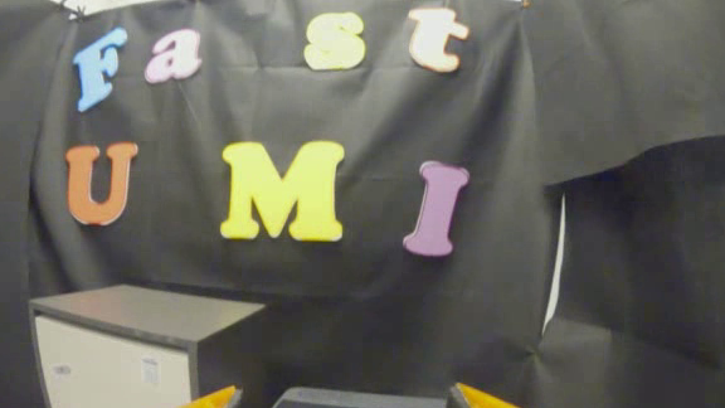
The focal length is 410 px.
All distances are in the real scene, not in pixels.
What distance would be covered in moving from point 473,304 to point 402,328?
0.218m

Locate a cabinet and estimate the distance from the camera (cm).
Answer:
(130,364), 47.7 cm

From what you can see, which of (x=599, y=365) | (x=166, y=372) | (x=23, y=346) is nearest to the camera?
(x=166, y=372)

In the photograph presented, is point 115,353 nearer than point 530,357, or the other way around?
point 115,353

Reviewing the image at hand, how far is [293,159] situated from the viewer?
1122mm

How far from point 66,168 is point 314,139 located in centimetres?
90.5

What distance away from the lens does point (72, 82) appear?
122.1 centimetres

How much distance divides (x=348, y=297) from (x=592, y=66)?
932mm

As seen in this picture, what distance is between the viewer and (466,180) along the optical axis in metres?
1.121

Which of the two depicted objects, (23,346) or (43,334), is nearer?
(43,334)

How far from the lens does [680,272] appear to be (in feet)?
1.847

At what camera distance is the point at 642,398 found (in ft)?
1.871

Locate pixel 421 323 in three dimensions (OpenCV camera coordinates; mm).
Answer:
(167, 382, 1112)

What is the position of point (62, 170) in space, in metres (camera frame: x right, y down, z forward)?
(-1.047, -0.169, 1.174)

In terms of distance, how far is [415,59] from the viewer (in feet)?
3.742

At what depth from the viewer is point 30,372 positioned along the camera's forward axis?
95.8 centimetres

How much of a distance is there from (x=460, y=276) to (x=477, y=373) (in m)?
0.332

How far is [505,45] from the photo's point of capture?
1146 mm
